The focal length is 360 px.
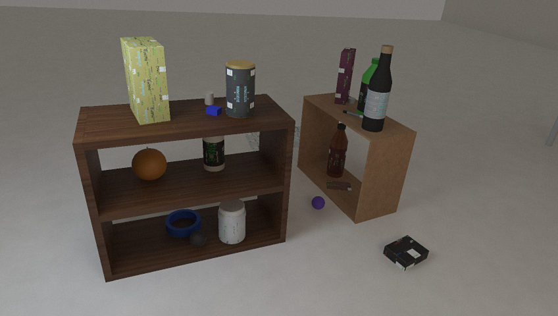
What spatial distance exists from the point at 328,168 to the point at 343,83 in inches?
12.51

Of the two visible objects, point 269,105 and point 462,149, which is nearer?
point 269,105

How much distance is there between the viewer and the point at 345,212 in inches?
45.02

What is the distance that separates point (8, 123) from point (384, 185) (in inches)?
63.00

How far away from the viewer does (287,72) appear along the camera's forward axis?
2.589 meters

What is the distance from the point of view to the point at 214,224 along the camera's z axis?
3.410 feet

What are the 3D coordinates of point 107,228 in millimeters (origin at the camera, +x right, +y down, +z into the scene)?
(-421, 172, 891)

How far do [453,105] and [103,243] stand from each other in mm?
2026

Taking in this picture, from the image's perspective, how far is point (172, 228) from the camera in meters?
0.980

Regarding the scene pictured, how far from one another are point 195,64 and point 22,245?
1919mm

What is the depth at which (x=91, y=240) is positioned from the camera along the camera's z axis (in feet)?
3.211

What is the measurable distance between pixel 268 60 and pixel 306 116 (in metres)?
1.695

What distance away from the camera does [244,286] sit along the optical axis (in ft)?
2.861

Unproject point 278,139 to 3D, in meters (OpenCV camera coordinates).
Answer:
(-0.002, -0.046, 0.919)

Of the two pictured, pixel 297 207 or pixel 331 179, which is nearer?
pixel 297 207

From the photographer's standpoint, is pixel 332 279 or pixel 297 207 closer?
pixel 332 279

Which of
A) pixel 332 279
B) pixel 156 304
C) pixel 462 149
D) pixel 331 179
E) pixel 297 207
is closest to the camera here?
pixel 156 304

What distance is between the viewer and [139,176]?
0.879 m

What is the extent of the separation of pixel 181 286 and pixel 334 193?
1.951 feet

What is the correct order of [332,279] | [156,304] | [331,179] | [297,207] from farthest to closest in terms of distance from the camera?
[331,179]
[297,207]
[332,279]
[156,304]

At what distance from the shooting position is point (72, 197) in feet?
3.755

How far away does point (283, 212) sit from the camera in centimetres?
96.2

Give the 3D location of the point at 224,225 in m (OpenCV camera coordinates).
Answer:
(-0.141, 0.175, 0.938)
